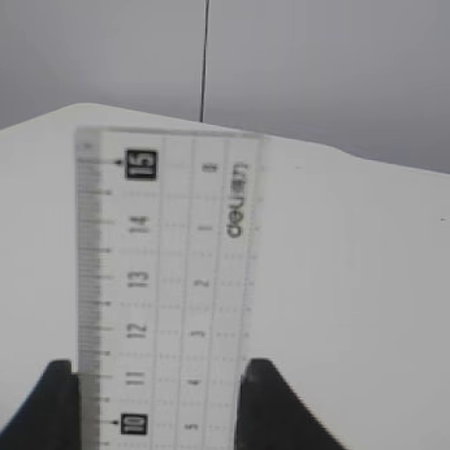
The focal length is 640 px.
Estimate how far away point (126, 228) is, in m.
0.101
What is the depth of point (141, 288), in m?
0.107
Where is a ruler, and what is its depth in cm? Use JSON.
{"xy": [167, 199], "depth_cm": 9.8}
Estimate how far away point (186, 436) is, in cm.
12.2
